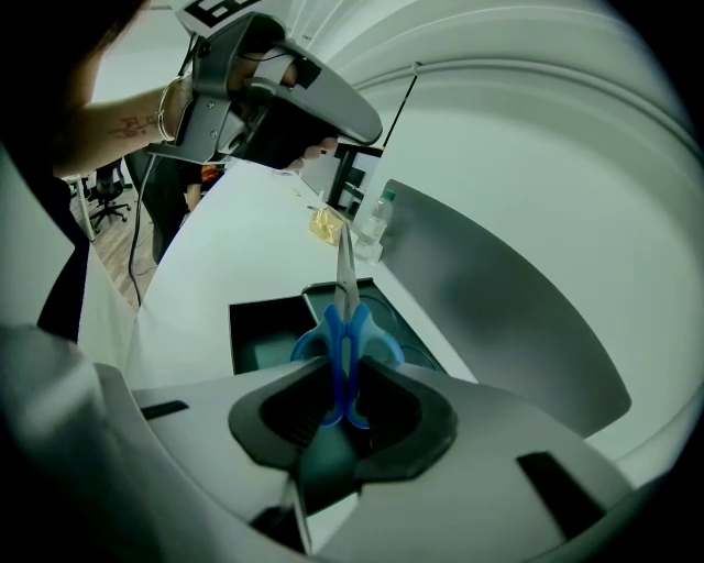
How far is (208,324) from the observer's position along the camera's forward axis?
0.682 ft

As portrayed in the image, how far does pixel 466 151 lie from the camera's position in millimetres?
484

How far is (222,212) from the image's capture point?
18.04 inches

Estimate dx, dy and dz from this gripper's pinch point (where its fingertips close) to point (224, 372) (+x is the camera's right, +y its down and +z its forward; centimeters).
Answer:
(-16.1, 7.3, 6.6)

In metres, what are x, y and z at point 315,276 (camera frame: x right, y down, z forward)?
(-0.084, -0.004, 0.391)

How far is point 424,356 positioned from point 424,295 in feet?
0.738

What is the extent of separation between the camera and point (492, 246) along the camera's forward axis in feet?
0.874

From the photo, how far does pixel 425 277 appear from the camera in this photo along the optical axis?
16.14 inches

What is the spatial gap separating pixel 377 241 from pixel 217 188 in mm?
785

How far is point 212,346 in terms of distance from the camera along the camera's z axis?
0.189m

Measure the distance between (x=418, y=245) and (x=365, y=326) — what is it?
37.9cm

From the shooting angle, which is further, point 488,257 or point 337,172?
point 337,172

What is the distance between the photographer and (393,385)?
0.069m

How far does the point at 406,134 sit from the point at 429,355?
3.435ft

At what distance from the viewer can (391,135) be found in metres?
0.800

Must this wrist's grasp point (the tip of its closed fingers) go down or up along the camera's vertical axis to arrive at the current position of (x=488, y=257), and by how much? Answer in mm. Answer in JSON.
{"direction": "up", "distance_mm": 94}

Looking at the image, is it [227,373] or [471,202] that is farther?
[471,202]

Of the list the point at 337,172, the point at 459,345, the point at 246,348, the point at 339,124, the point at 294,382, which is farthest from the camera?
the point at 337,172

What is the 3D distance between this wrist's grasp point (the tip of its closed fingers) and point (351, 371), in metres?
0.014

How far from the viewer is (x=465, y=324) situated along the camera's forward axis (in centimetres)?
31.8

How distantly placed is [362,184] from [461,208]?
1819 millimetres

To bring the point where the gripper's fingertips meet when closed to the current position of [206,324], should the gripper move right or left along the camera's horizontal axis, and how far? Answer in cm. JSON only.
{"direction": "left", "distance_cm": 21.9}

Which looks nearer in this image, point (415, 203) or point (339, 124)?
point (339, 124)

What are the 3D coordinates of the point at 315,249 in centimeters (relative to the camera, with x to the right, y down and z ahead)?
(-10.5, -8.7, 48.6)

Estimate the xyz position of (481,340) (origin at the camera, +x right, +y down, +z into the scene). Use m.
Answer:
(0.280, 0.133, 0.287)

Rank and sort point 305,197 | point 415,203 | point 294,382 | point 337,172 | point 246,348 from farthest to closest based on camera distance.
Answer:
1. point 305,197
2. point 337,172
3. point 415,203
4. point 246,348
5. point 294,382

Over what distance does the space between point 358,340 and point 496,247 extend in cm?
33.8
